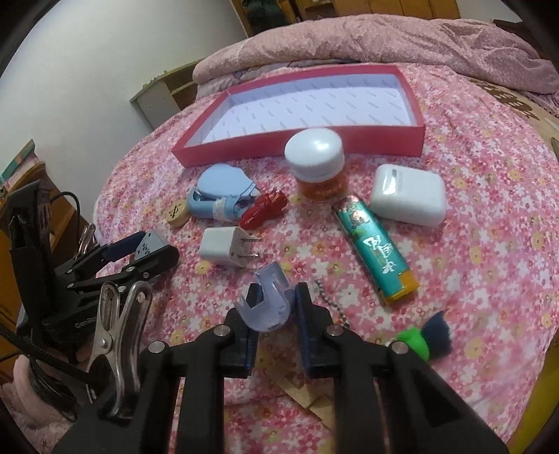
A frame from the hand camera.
Depth comparison between the surface at (223, 122) and the surface at (231, 305): which is farther?
surface at (223, 122)
From the camera, how far is the surface at (267, 354) in mm? Number only.
119
What depth does the camera see the surface at (172, 358) at in mm? Number only.
64
